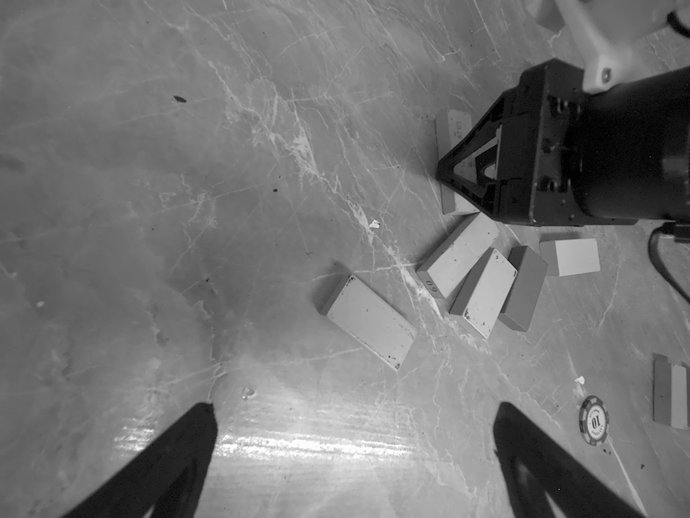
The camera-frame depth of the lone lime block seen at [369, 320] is 0.183 m.
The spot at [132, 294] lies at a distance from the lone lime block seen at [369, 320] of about 0.130 m.
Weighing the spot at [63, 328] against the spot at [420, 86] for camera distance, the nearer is the spot at [63, 328].
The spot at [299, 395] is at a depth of 0.180 m.
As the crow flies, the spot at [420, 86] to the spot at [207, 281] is 0.208 m.
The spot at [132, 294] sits 0.156 m from the camera.
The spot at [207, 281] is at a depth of 0.168 m.
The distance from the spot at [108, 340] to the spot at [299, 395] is 0.103 m.
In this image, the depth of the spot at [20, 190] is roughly 0.144 m.
